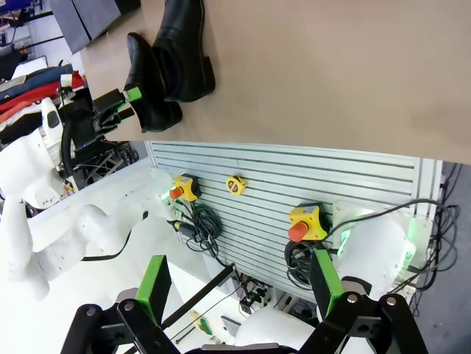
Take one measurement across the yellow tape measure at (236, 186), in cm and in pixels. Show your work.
Actual span ≈ 6.0 cm
Edges: (236, 175), (236, 195)
Span in pixels = 195 − 175 = 20 px
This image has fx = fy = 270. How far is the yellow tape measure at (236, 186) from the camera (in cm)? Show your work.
Depth = focal length × actual span ÷ span in pixels = 270 × 6.0 ÷ 20 = 81.0 cm
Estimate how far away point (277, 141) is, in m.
0.476
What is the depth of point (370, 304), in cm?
9.5
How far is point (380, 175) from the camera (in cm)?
50.3
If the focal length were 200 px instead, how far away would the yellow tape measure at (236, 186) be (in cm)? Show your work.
Depth = focal length × actual span ÷ span in pixels = 200 × 6.0 ÷ 20 = 60.0 cm
